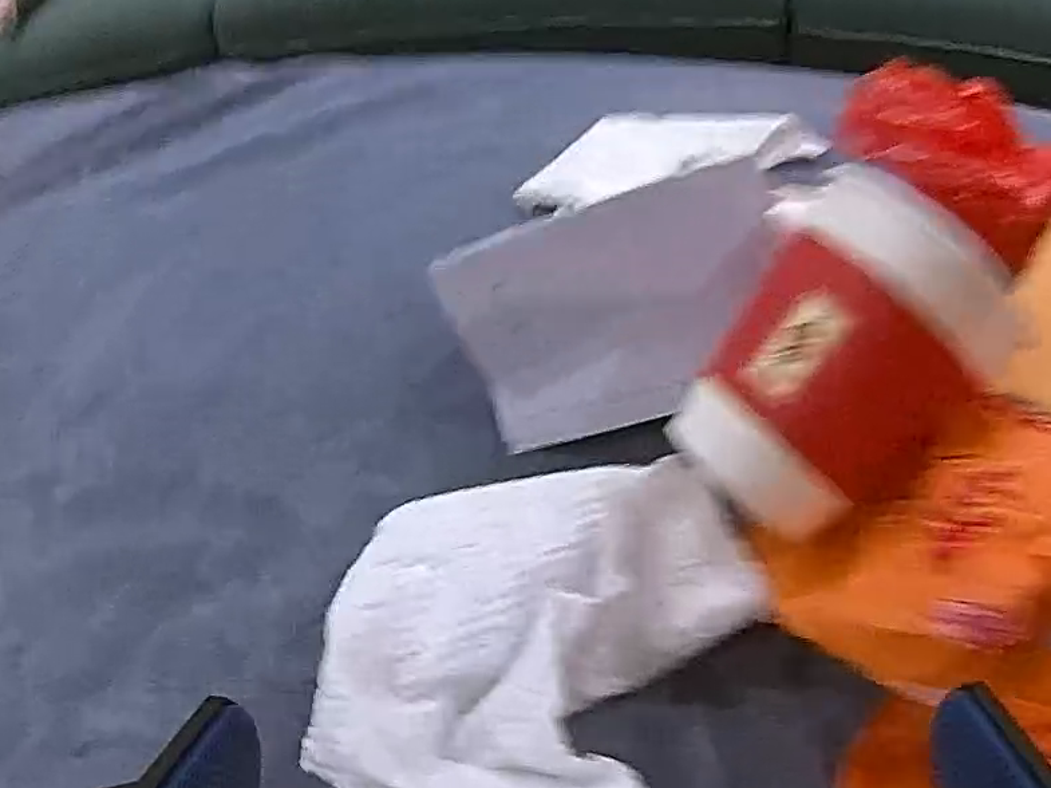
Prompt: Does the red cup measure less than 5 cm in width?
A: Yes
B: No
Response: B: No

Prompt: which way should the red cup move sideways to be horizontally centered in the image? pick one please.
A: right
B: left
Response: B: left

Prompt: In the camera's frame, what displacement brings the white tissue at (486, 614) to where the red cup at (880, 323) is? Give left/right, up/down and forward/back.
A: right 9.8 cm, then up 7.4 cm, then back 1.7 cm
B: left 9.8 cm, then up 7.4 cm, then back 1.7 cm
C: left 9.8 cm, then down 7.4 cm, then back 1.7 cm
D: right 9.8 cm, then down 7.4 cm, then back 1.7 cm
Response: A: right 9.8 cm, then up 7.4 cm, then back 1.7 cm

